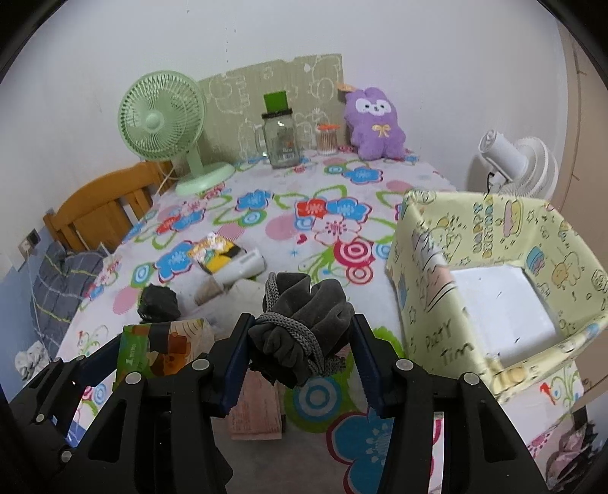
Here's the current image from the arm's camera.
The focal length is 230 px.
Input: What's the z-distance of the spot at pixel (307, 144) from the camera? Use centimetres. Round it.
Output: 62
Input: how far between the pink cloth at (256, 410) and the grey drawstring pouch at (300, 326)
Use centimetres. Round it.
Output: 10
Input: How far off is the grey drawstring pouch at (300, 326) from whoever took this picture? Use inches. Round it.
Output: 4
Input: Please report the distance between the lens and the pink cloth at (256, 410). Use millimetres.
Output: 148
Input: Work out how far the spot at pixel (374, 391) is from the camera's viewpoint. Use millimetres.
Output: 70
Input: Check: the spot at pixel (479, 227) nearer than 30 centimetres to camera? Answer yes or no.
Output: yes
